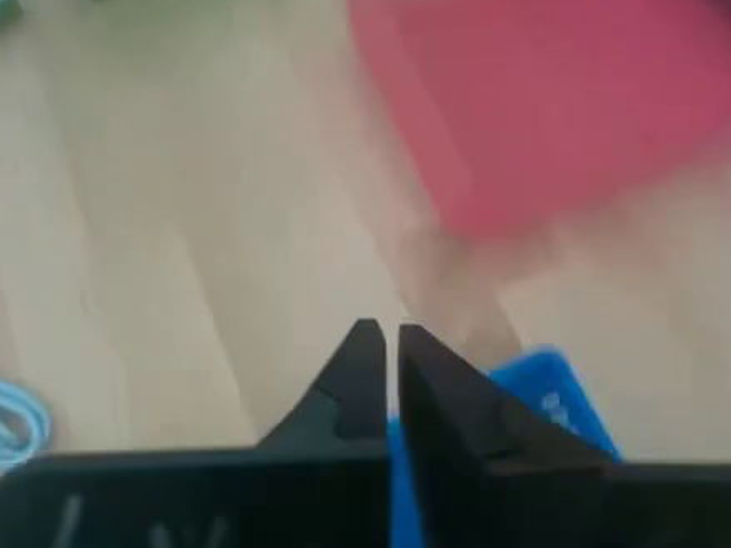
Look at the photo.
- Do you think point (588,80) or point (92,428) is closer to the camera?
- Point (92,428)
- Do you think point (44,212) or point (390,12) is closer to the camera?
- Point (44,212)
- Do you think point (463,32) or point (167,510) is closer to the camera?
- Point (167,510)
- How far is point (147,274) from where the picture was taken?
- About 27.7 centimeters
